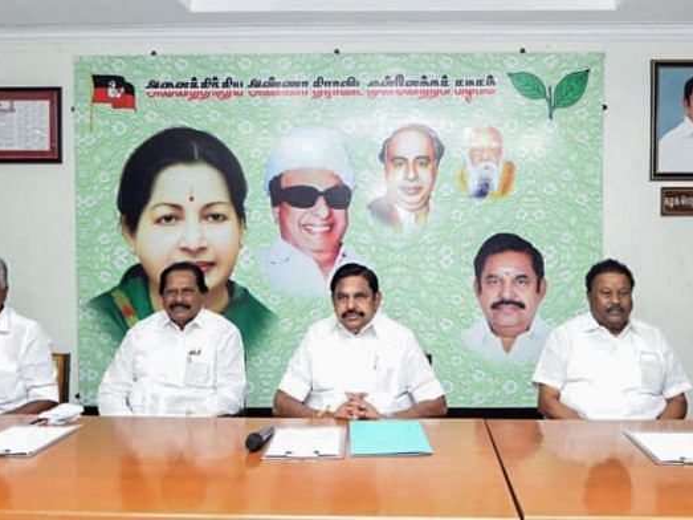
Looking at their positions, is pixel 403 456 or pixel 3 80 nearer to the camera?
pixel 403 456

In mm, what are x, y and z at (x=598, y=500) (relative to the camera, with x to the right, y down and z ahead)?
(550, 526, 1634)

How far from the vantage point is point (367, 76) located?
12.6 ft

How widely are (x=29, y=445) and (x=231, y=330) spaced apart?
4.32 ft

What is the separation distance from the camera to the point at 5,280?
3.13 metres

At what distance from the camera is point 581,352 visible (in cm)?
309

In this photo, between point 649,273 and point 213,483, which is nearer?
point 213,483

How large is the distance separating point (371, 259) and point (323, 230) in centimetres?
30

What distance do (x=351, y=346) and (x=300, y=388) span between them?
0.28 m

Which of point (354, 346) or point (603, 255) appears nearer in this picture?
point (354, 346)

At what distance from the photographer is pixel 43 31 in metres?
3.80

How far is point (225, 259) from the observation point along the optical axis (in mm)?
3866

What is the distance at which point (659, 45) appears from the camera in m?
3.87

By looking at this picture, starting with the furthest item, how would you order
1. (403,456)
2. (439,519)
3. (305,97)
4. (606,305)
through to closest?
(305,97)
(606,305)
(403,456)
(439,519)

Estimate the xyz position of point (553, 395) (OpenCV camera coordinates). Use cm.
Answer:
(85, 56, 306)

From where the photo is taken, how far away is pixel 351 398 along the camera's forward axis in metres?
2.66

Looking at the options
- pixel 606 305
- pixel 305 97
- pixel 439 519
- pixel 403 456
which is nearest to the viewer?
pixel 439 519

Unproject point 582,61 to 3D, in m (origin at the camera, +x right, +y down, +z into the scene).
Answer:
(1.22, -1.02, 3.85)

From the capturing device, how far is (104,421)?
2.36 meters

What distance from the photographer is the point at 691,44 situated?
3882 mm

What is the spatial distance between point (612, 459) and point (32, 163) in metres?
3.23

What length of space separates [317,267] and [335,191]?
16.2 inches

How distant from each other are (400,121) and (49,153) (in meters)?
1.88
